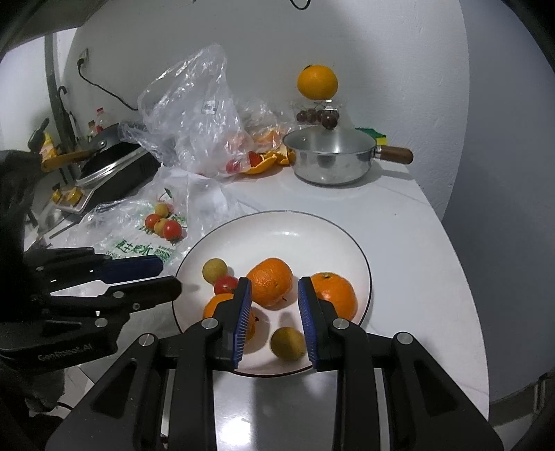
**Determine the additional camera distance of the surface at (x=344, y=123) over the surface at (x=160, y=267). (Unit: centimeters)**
30.2 centimeters

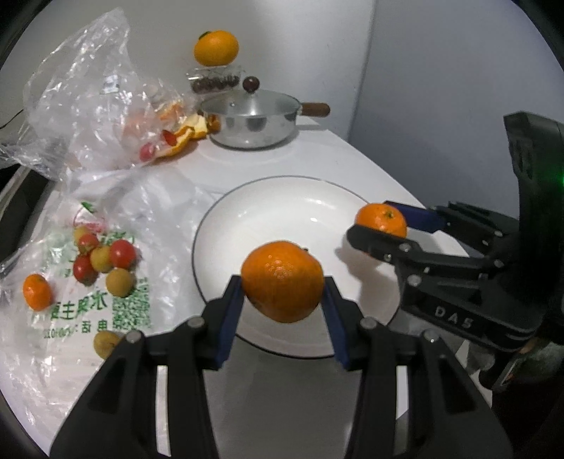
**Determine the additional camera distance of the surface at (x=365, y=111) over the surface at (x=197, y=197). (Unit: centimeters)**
25.1 centimeters

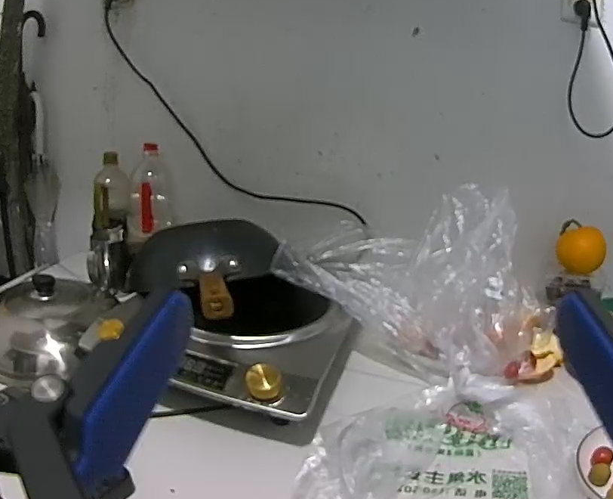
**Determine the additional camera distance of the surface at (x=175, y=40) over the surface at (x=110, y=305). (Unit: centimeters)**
21.5 centimeters

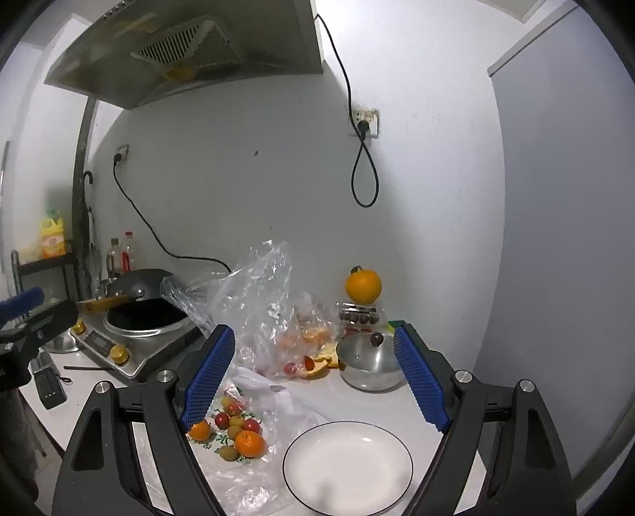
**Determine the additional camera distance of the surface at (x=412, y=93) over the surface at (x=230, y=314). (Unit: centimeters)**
14.5 centimeters

